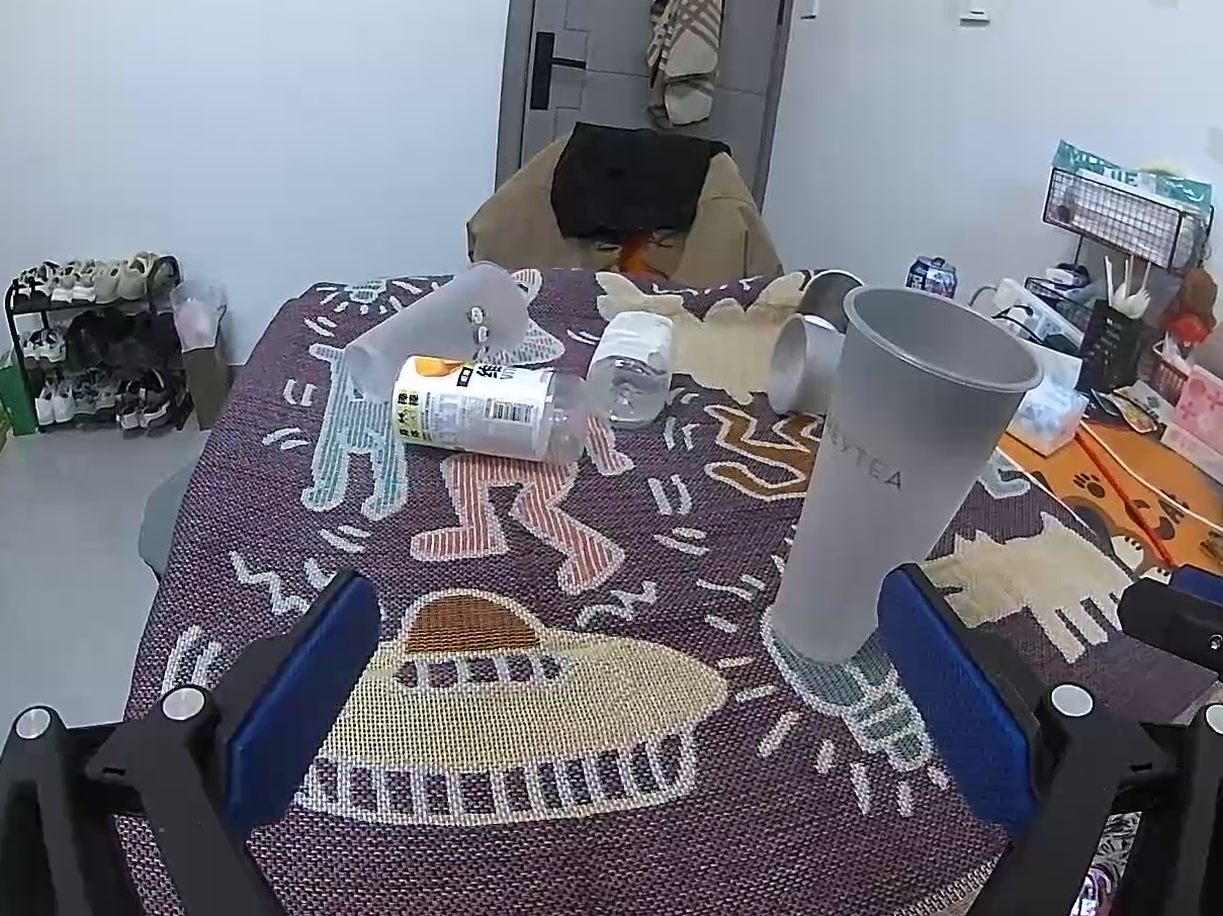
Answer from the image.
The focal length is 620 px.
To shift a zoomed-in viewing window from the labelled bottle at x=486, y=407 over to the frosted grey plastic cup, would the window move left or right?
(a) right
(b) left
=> a
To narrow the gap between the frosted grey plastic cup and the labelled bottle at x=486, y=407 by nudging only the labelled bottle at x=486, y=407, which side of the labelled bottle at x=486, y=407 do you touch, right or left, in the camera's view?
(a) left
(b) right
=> a
